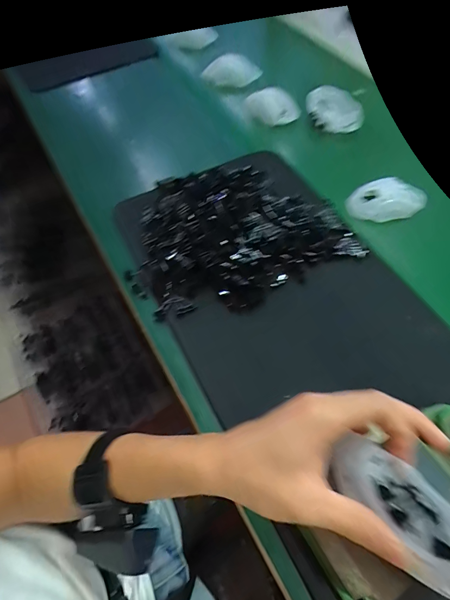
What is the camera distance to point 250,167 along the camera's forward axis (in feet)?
1.673

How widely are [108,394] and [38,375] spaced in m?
0.232

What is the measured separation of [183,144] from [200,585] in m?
1.075

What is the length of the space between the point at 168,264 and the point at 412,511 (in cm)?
34.5

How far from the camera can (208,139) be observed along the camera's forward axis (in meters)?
1.065

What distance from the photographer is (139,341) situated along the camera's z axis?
1078 millimetres

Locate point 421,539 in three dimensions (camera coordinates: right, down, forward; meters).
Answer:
(0.110, 0.134, 0.178)

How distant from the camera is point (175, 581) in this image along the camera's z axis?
36.5cm

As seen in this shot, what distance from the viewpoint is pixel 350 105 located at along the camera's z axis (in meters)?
0.644

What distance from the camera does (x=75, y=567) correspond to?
31.9cm

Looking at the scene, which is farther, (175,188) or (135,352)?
(135,352)

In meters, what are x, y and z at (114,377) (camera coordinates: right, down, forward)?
(-0.360, 0.254, 1.047)

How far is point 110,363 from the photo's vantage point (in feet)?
3.492

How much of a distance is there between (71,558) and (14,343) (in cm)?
92.6

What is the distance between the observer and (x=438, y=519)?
0.183 meters

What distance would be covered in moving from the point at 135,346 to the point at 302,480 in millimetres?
947

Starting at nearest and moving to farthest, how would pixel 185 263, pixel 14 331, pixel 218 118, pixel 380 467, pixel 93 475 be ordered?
pixel 380 467 < pixel 93 475 < pixel 185 263 < pixel 218 118 < pixel 14 331

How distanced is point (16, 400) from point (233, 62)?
117.7 centimetres

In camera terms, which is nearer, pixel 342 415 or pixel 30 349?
pixel 342 415

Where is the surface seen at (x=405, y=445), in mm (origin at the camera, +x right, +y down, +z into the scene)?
(110, 89, 195)

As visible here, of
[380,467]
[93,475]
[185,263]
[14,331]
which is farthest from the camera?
[14,331]

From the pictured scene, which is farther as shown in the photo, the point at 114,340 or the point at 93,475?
the point at 114,340

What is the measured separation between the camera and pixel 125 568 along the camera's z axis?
0.242 meters
